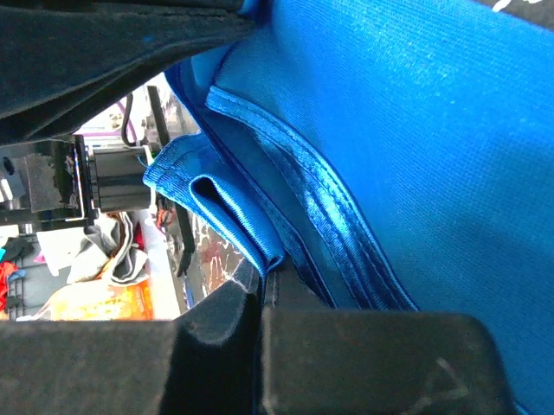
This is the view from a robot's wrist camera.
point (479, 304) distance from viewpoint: 7.9 centimetres.
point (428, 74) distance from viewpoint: 7.8 centimetres.
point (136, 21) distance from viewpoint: 9.0 centimetres.
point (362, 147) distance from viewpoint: 10.0 centimetres.
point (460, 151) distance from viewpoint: 7.5 centimetres.
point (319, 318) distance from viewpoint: 3.3 centimetres.
